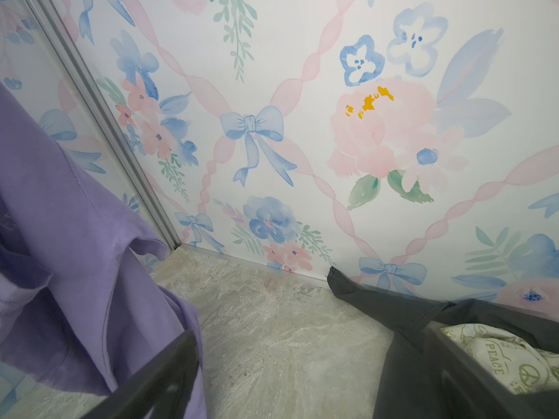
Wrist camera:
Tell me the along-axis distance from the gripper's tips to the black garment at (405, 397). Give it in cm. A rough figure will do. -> I'd say 14 cm.
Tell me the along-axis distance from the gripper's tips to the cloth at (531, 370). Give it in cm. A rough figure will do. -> I'd say 14 cm.
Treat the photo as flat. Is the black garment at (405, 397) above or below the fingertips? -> In the photo, the black garment at (405, 397) is below the fingertips.
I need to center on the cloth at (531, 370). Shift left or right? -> Right, judging by the image.
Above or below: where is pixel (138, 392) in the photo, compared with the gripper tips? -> Pixel (138, 392) appears below the gripper tips in the photo.
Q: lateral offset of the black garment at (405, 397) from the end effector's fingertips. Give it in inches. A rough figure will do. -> Just about 6 in to the right.
